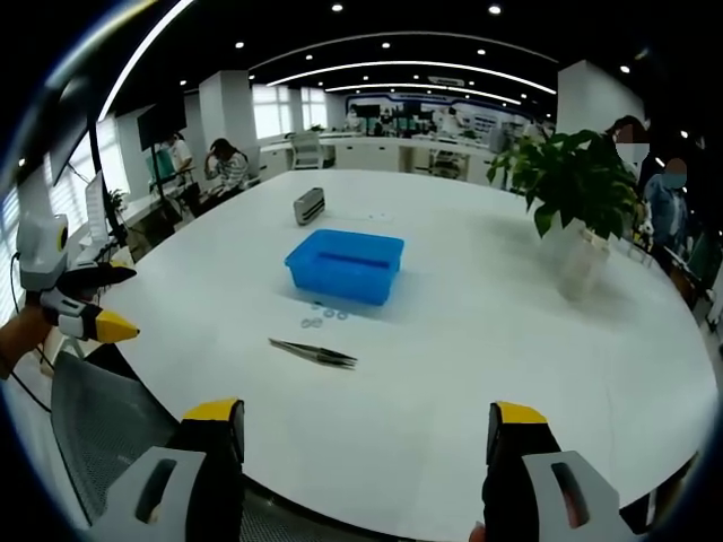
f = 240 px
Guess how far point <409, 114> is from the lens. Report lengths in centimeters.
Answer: Depth: 415.7 cm.
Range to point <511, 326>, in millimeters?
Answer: Looks like 302 mm.
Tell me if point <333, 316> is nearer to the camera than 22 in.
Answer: Yes.
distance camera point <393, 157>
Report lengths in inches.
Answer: The camera is 91.0 in from point <393, 157>.
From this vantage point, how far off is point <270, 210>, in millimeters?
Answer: Estimated at 675 mm.
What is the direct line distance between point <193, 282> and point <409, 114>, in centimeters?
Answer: Roughly 553.0 cm.
